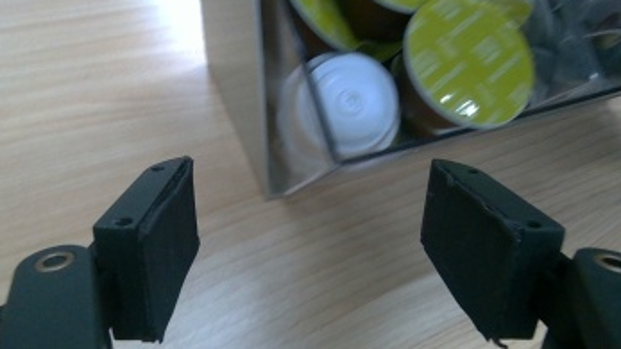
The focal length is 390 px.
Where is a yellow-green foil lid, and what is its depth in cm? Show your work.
Location: (469, 67)
Edges: (419, 12), (519, 112)
Size in the image = √((519 - 419)² + (112 - 12)²) = 141 px
True size ≈ 5.1 cm
Distance from the camera = focal length × true size / size in the image = 390 × 5.1 / 141 = 14.1 cm
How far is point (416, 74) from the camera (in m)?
0.135
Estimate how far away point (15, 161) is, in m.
0.212
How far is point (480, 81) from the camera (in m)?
0.139
